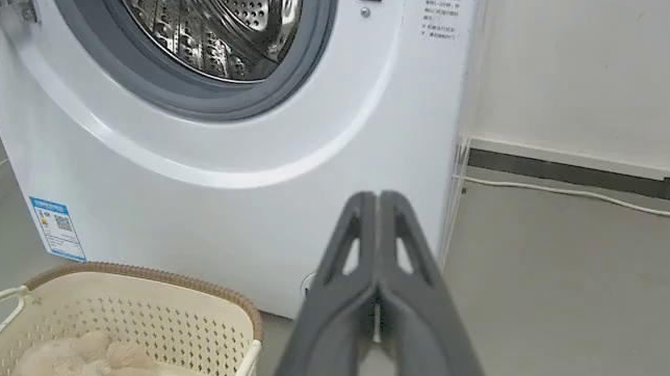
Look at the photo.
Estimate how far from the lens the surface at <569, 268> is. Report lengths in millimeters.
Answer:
About 835 millimeters
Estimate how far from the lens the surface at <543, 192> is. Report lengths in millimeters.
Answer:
About 1013 millimeters
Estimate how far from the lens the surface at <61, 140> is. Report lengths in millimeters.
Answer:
About 666 millimeters
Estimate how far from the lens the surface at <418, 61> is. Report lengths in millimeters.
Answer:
About 447 millimeters
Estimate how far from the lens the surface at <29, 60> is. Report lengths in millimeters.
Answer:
About 621 millimeters
